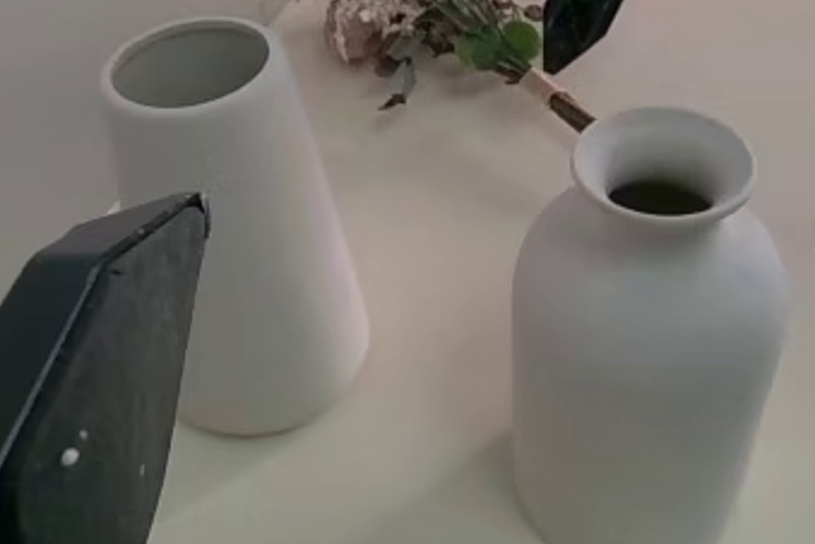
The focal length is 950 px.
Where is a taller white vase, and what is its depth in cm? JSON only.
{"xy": [203, 107], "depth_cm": 26.5}
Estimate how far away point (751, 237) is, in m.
0.241
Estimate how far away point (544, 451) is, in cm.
27.5
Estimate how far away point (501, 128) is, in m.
0.470
